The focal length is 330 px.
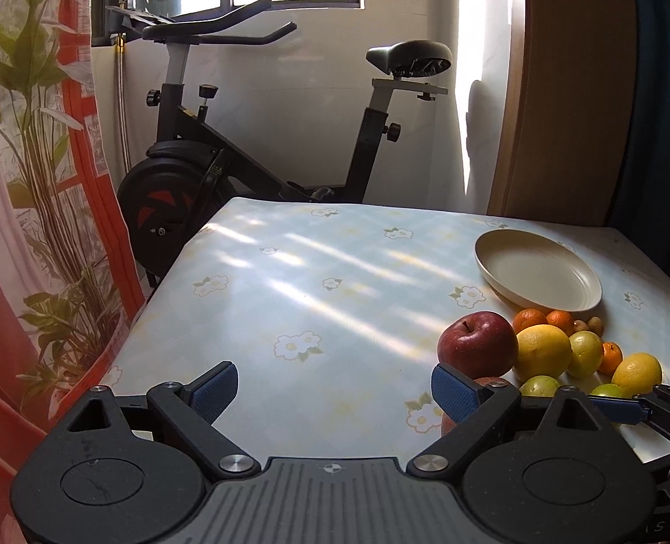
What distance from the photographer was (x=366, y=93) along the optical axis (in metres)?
1.002

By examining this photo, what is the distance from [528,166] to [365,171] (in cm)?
45.5

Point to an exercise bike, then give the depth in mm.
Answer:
[235, 155], 868 mm

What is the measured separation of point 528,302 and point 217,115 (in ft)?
3.780

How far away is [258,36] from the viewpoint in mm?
891

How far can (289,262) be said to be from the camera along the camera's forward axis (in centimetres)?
41.9

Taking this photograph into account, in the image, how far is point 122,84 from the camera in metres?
0.938

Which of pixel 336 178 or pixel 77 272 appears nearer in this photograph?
pixel 77 272

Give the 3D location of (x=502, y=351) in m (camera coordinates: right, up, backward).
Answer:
(0.123, -0.058, -0.216)

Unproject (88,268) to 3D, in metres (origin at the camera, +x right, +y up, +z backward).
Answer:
(-0.534, 0.014, -0.572)

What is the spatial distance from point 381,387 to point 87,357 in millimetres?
628

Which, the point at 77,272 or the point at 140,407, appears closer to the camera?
the point at 140,407

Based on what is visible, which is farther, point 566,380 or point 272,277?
point 272,277

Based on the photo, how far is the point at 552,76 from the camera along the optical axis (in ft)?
1.374

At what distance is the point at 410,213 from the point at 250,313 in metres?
0.334

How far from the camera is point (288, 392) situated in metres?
0.257

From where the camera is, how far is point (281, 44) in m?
0.911

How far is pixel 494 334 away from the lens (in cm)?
22.0

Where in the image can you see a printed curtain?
(39, 209)

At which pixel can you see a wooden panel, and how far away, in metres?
[568, 99], 0.437 metres
